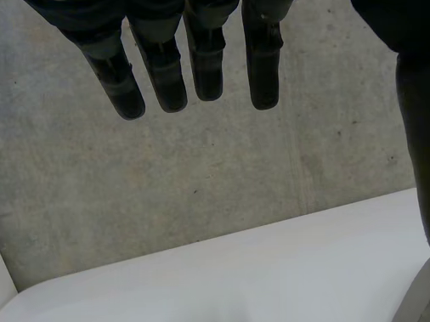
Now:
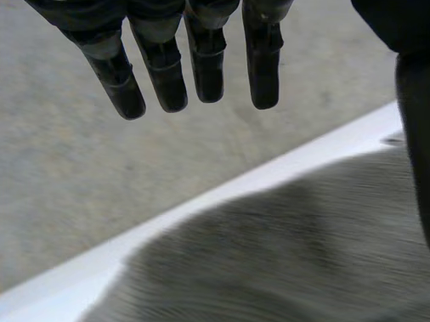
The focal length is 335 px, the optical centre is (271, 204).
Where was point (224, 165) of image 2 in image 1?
[280, 205]
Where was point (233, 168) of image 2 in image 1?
[287, 210]
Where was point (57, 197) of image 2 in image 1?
[131, 204]
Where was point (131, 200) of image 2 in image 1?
[190, 219]
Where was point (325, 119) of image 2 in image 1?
[386, 180]
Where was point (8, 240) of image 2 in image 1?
[85, 231]
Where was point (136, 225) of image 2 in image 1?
[189, 242]
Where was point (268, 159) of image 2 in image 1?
[322, 208]
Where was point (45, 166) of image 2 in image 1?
[128, 176]
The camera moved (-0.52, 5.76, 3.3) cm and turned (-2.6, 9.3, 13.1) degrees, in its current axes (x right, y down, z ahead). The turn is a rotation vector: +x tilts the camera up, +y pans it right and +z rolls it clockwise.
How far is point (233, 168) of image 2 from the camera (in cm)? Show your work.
Same point in image 1: (287, 210)
Lens distortion: small
Corrected for the turn = (287, 210) rotated by (2.6, -9.3, -13.1) degrees = (232, 197)
Shift in y = 197 - 168 = 29 px
Pixels from centre = 197 - 204 = -7 px
Depth = (focal length · move down - pixels from centre · move ahead) / shift = (335 · 5.76 - (-7) · 3.3) / 29 = (1929.6 - (-23.1)) / 29 = 1952.7 / 29 = 67.3 cm
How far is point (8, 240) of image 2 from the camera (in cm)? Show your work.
Same point in image 1: (85, 231)
Lens distortion: too large to triangulate
Estimated depth ≈ 53.2 cm
